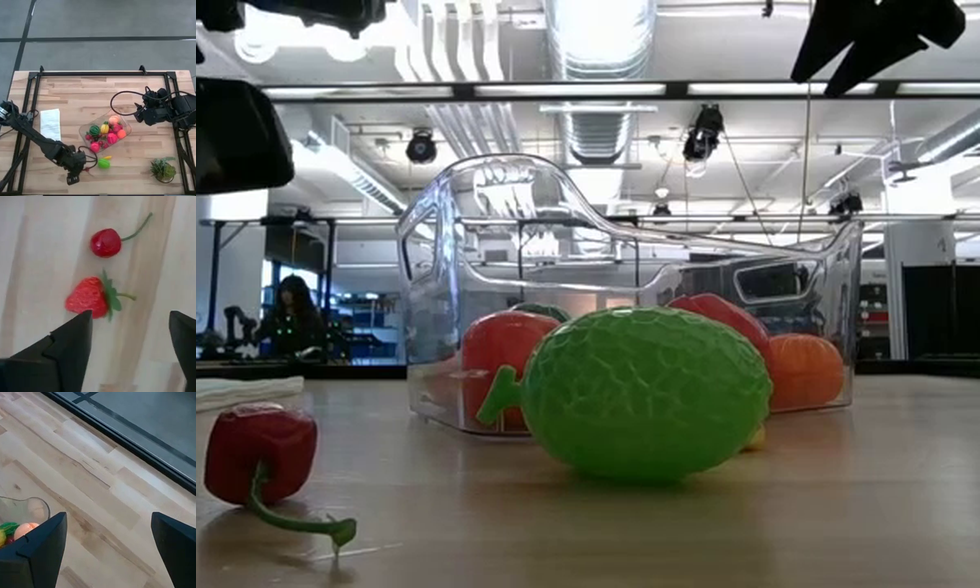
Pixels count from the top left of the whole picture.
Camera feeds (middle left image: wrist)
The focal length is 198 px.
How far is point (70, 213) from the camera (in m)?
0.154
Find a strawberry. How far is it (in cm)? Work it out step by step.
Pixel: (89, 297)
Endpoints: (78, 283), (112, 312)
Size in pixels = sqrt((112 - 78)**2 + (312 - 283)**2) = 45 px
True size ~ 3.3 cm
Distance from the camera = focal length * true size / size in pixels = 198 * 3.3 / 45 = 14.5 cm
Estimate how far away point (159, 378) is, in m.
0.203
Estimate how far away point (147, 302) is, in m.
0.186
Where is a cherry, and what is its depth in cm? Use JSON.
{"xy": [104, 242], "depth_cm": 14.6}
